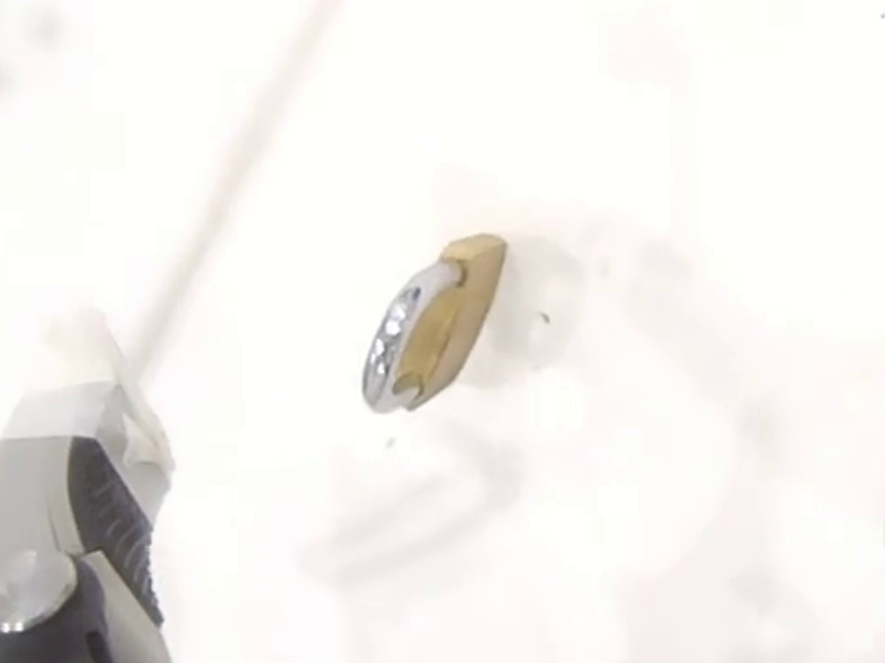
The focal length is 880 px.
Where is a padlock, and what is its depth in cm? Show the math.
Location: (431, 323)
Edges: (389, 412), (478, 235)
Apparent size = sqrt((478 - 389)**2 + (412 - 235)**2) = 198 px
Real size ~ 5.2 cm
Depth = focal length * real size / apparent size = 880 * 5.2 / 198 = 23.1 cm
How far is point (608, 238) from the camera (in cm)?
24.0
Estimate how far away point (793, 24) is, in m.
0.22
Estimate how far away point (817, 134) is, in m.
0.23
